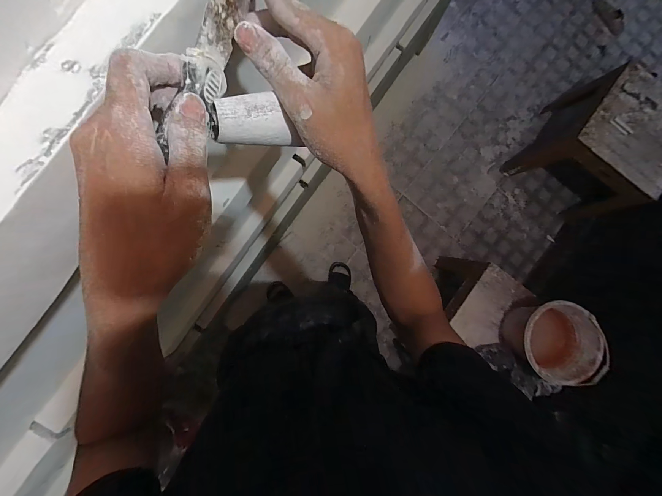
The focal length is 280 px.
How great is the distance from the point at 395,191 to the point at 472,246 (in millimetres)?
541

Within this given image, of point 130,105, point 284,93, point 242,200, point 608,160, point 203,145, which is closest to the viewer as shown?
point 130,105

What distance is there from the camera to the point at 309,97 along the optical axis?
19.0cm

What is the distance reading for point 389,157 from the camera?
1.59m

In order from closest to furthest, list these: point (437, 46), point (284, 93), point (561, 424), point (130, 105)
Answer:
1. point (130, 105)
2. point (284, 93)
3. point (561, 424)
4. point (437, 46)

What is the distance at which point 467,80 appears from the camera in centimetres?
153.4

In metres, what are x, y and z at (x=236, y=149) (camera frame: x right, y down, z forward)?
(-0.143, -0.151, 0.433)

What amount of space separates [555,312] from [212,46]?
1264mm

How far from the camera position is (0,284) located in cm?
18.0

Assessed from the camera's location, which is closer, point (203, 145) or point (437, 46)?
point (203, 145)

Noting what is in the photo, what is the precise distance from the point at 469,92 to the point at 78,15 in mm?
1791

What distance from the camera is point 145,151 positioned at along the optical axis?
140 mm

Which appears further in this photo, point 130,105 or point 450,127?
point 450,127

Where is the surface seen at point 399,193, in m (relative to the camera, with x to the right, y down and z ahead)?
(0.378, -0.300, 1.566)

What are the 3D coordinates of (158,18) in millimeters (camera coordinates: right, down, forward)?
(-101, -134, 167)

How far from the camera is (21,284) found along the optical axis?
0.638 feet

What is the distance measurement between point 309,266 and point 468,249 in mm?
877

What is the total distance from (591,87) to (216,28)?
1741mm

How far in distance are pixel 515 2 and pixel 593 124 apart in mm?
1057

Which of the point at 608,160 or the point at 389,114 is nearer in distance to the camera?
the point at 608,160

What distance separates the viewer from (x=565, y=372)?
1.03 m

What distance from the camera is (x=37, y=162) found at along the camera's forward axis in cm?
15.8

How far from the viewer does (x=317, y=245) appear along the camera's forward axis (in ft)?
4.88
